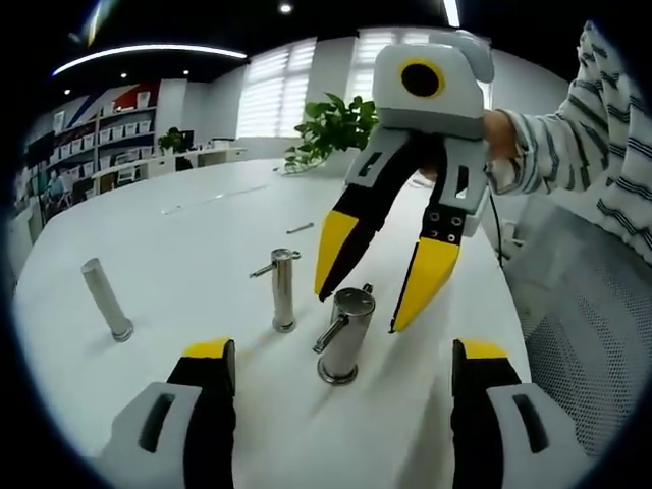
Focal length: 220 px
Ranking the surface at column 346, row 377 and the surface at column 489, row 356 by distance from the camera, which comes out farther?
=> the surface at column 346, row 377
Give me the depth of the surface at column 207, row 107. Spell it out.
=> three hundred fifty-eight centimetres
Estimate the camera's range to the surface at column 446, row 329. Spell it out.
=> seventeen centimetres
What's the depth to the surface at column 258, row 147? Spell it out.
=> three hundred twenty-two centimetres
